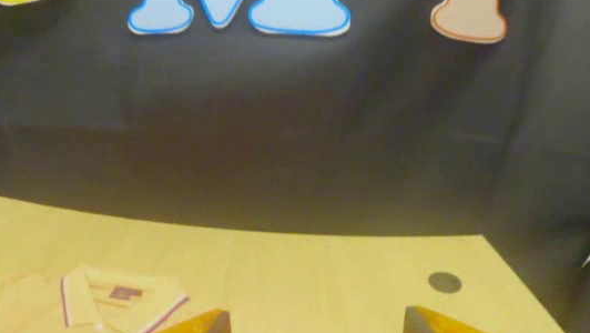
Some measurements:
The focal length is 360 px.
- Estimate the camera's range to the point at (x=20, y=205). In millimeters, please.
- Around 527 millimeters
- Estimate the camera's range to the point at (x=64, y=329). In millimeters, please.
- Around 296 millimeters
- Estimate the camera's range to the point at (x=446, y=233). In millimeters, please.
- Around 597 millimeters
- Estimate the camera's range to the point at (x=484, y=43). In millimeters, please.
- Around 478 millimeters
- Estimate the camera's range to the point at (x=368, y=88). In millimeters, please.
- Around 508 millimeters
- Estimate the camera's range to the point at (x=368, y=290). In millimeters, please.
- Around 434 millimeters
